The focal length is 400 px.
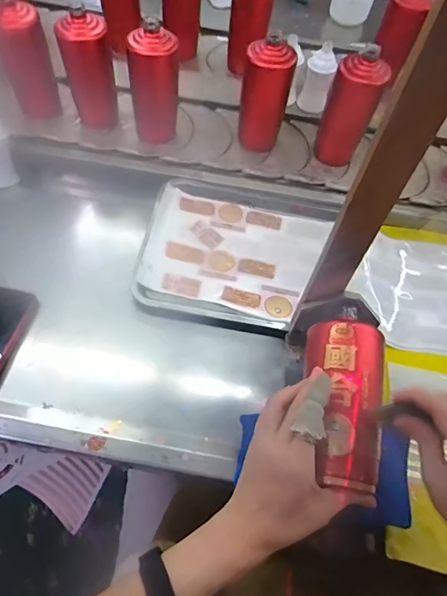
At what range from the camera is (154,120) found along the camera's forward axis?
0.724m

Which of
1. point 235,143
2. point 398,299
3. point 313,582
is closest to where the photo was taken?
point 313,582

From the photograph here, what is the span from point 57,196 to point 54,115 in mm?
190

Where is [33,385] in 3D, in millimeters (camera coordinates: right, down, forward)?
(-249, 114, 515)

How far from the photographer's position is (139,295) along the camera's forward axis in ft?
1.890

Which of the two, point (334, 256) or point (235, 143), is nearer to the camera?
point (334, 256)

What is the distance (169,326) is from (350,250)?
277 mm

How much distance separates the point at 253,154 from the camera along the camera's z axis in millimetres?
755

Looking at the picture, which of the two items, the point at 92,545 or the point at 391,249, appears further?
the point at 92,545

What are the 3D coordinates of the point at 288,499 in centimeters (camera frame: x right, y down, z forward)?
(5.7, 17.9, 35.6)

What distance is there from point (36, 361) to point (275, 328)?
338 mm

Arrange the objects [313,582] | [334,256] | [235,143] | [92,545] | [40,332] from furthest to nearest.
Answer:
[92,545] → [235,143] → [40,332] → [313,582] → [334,256]

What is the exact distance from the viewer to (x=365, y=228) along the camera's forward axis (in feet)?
1.291

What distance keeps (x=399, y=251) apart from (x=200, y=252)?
0.340m

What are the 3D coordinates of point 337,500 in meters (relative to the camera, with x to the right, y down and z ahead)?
(0.106, 0.189, 0.374)

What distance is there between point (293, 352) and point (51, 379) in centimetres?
33.2

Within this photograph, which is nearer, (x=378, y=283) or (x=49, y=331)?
(x=49, y=331)

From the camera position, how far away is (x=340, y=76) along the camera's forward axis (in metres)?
0.658

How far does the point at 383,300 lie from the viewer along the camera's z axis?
64.3 centimetres

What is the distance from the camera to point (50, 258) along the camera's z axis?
65.9 centimetres

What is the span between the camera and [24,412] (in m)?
0.485

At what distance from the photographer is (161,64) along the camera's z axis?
0.639m

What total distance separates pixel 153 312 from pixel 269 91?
1.364 ft
